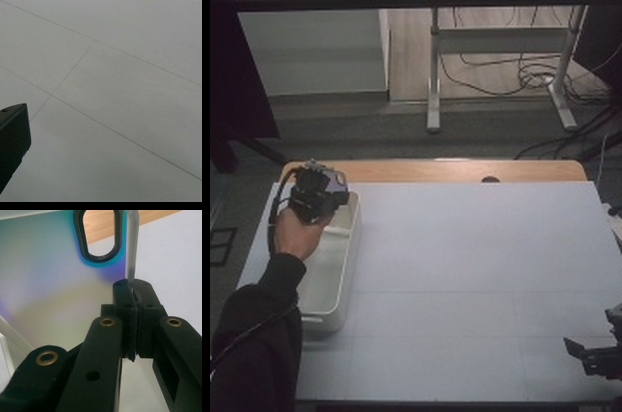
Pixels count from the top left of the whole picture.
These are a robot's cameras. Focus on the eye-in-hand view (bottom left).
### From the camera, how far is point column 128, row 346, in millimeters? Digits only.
92

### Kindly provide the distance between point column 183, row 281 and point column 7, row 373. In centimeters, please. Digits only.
23.9

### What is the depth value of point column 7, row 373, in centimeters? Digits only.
19.8

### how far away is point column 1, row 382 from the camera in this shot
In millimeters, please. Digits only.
194

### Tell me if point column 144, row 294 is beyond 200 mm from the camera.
No

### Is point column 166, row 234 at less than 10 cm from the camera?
No

